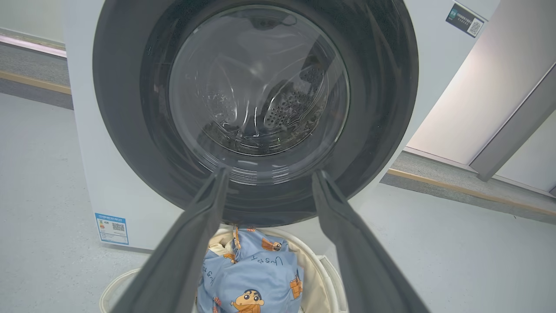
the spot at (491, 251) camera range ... 43.4 inches
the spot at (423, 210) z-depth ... 48.7 inches
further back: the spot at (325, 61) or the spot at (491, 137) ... The spot at (491, 137)
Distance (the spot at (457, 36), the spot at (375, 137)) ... 7.8 inches
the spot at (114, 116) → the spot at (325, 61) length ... 13.8 inches
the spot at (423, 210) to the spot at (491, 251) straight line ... 15.2 inches
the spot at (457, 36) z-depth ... 12.8 inches
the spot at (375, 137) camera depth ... 15.1 inches
